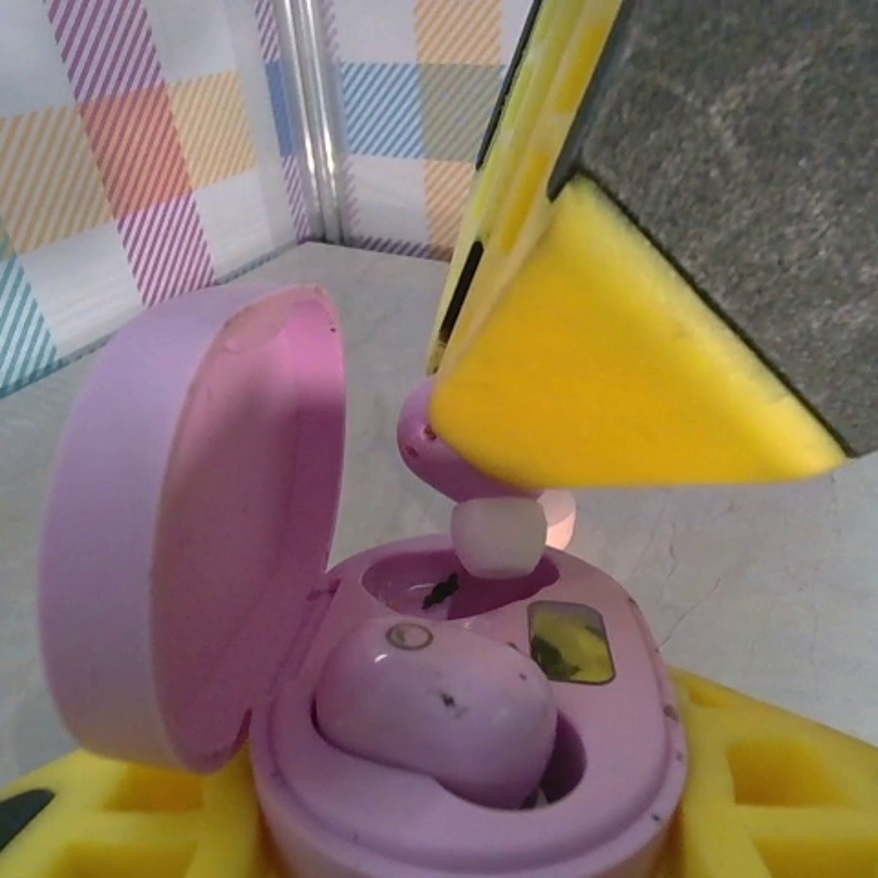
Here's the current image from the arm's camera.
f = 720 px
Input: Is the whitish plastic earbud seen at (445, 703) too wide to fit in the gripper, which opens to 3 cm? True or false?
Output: False.
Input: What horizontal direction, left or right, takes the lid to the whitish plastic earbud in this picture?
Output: right
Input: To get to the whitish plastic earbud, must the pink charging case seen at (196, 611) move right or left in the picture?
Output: right
